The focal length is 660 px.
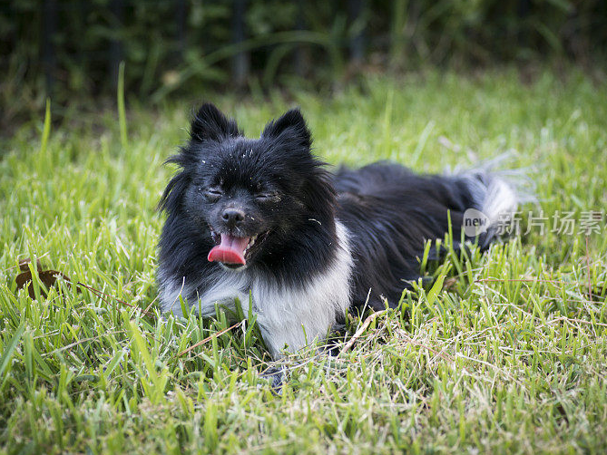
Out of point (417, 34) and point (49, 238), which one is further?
point (417, 34)

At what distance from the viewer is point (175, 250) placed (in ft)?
9.47

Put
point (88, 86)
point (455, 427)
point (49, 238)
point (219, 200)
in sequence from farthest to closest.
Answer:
point (88, 86) → point (49, 238) → point (219, 200) → point (455, 427)

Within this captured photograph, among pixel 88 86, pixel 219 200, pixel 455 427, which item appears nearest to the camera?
pixel 455 427

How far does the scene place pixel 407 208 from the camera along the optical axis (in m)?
3.54

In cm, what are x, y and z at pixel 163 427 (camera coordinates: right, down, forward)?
(-48, 68, 226)

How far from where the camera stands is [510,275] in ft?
10.9

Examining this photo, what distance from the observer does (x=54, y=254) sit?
340 cm

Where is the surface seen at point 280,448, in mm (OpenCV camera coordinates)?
(-74, 722, 2172)

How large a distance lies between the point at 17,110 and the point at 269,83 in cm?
250

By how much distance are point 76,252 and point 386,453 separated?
1.98m

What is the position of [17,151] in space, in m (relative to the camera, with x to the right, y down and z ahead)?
(-2.20, -0.58, 5.10)

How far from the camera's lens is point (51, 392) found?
2.46 metres

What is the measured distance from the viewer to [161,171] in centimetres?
484

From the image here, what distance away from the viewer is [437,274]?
3.42m

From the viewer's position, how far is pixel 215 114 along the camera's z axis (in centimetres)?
297

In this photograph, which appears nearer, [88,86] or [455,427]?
[455,427]

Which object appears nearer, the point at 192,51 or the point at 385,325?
the point at 385,325

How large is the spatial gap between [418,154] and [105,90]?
3526 mm

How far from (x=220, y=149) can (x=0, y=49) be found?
4.51 m

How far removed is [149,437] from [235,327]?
2.42ft

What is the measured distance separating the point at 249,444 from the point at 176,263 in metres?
0.96

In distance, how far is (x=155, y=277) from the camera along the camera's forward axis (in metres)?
3.11
